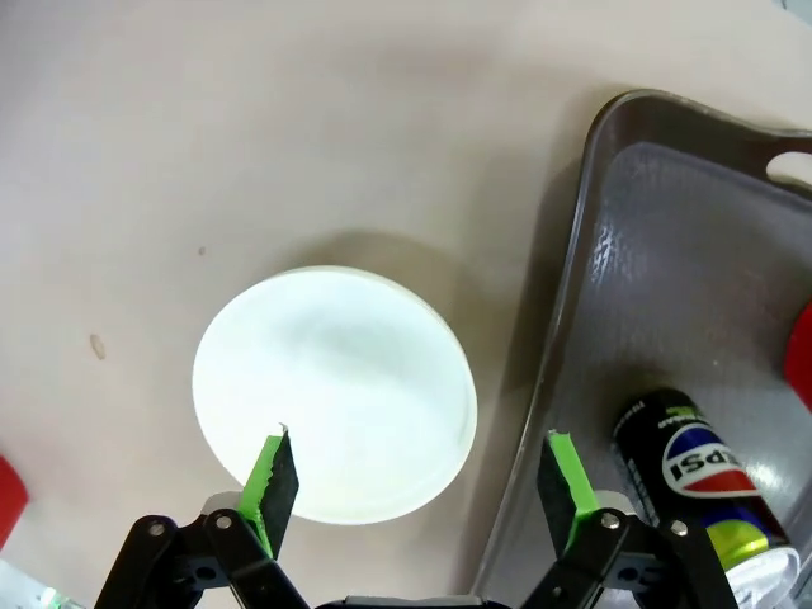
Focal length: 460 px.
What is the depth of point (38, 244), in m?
0.21
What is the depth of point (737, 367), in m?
0.20
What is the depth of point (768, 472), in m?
0.22
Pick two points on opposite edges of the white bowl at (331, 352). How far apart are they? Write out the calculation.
Physical size ~ 10.9 cm
Edges: (211, 321), (461, 465)
Size in pixels = sqrt((461 - 211)**2 + (465 - 321)**2) = 289 px
